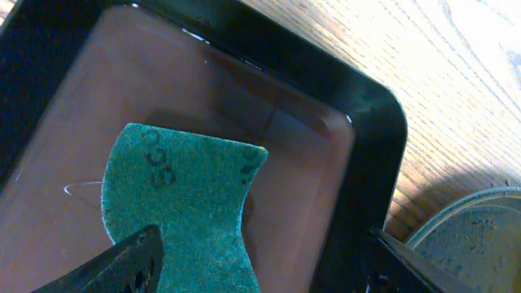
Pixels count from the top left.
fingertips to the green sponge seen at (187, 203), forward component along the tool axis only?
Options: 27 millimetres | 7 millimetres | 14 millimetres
27 millimetres
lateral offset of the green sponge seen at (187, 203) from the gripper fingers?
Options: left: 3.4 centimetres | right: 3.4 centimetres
left: 3.4 centimetres
